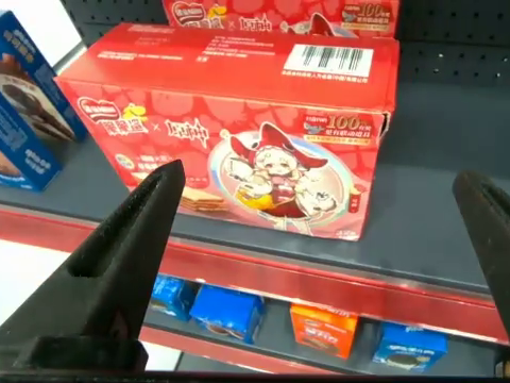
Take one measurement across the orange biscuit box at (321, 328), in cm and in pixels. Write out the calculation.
Real span ≈ 10.0 cm
Opposite edges: (292, 321), (353, 337)
Span in the image = √((353 − 292)² + (337 − 321)²) = 63 px
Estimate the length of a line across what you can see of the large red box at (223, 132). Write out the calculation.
Real span ≈ 15.8 cm
Opposite edges: (218, 218), (229, 32)
Span in the image = √((229 − 218)² + (218 − 32)²) = 186 px
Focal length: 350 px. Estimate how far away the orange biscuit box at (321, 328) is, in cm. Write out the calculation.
Distance = focal length × real span / span in the image = 350 × 10.0 / 63 = 55.6 cm
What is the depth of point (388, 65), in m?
0.228
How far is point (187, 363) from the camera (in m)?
1.033
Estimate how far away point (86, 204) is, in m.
0.362
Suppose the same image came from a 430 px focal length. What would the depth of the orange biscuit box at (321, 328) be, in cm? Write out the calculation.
Distance = focal length × real span / span in the image = 430 × 10.0 / 63 = 68.3 cm
